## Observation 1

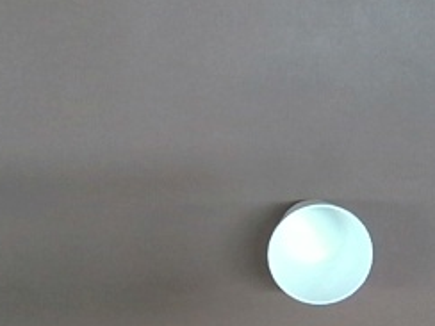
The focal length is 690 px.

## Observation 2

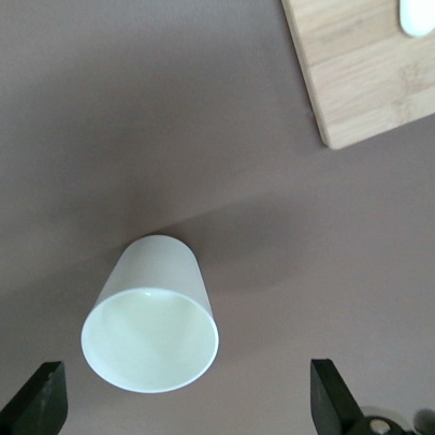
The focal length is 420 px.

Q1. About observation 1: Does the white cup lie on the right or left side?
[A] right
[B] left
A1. A

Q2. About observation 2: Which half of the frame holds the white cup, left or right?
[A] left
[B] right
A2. A

